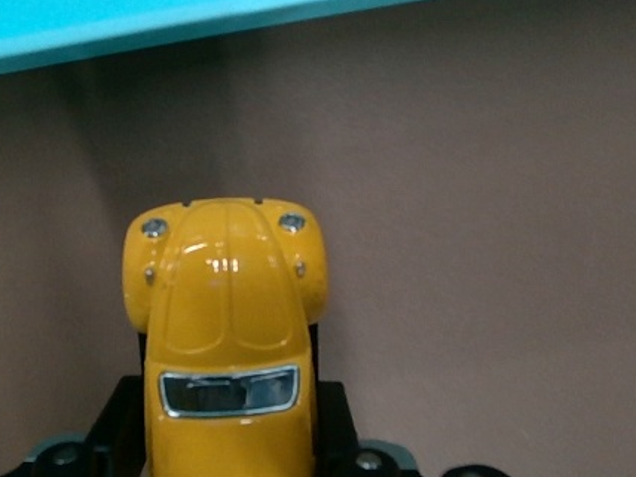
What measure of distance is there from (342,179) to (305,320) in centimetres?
11.2

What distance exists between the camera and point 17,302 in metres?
0.23

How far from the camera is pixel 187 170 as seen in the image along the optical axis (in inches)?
9.05

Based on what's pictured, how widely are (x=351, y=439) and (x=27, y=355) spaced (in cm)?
17.1

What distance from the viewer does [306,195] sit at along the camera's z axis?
9.39 inches

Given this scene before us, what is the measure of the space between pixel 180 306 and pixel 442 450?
189mm

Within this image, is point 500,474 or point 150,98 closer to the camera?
point 500,474

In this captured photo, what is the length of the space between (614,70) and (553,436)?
0.539ft

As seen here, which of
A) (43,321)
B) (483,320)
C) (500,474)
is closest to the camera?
(500,474)

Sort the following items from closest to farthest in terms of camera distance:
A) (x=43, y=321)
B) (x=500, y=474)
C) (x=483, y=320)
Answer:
(x=500, y=474), (x=43, y=321), (x=483, y=320)

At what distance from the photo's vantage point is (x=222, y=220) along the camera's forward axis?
0.448ft

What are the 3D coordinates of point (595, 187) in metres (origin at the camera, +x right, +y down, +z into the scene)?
(0.117, -0.022, 0.253)

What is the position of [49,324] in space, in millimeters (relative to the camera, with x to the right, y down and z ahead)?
(-114, 37, 237)

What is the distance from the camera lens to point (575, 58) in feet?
0.78

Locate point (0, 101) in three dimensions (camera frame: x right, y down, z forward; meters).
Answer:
(-0.125, -0.054, 0.214)

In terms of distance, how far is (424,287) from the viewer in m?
0.25

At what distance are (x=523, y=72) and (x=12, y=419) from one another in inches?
10.34

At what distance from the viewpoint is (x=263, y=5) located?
127 mm

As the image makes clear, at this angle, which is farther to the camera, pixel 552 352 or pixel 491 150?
pixel 552 352

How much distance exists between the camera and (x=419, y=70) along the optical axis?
232 millimetres

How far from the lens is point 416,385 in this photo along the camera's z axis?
0.26 meters

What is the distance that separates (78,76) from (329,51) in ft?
0.33
